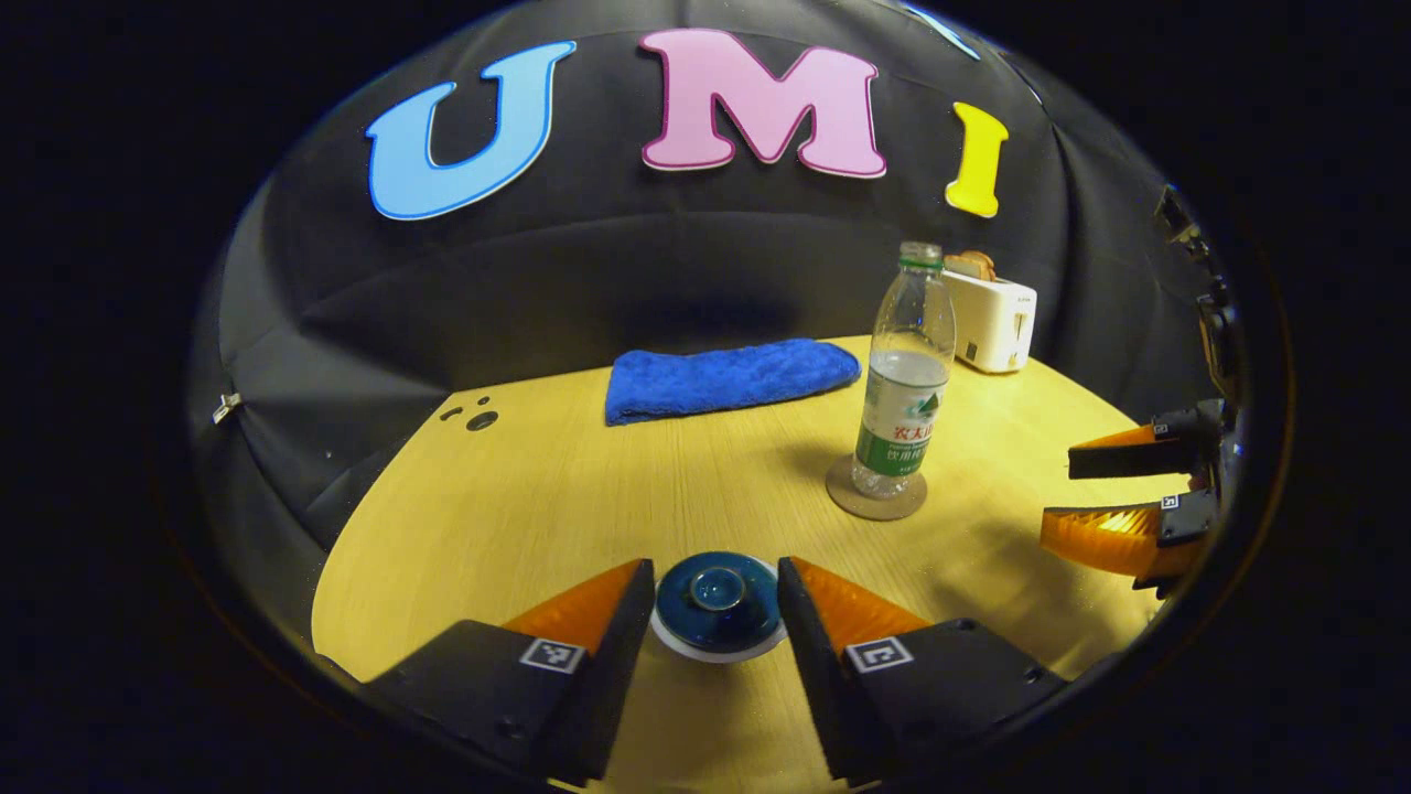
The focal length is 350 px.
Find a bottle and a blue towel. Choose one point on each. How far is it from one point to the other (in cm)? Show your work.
Bottle: pixel (913, 332), depth ≈ 18.7 cm
Blue towel: pixel (772, 373), depth ≈ 47.4 cm
Gap in the image plane ≈ 3.8 cm
Depth gap = 47.4 - 18.7 = 28.7 cm
Straight-line distance = √(gap in the image plane² + depth gap²) = √(3.8² + 28.7²) = 29.0 cm
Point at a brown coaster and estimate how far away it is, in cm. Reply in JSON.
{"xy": [869, 508], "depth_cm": 25.4}
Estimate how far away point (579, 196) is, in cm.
35.8
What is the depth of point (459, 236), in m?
0.340
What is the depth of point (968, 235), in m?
0.452
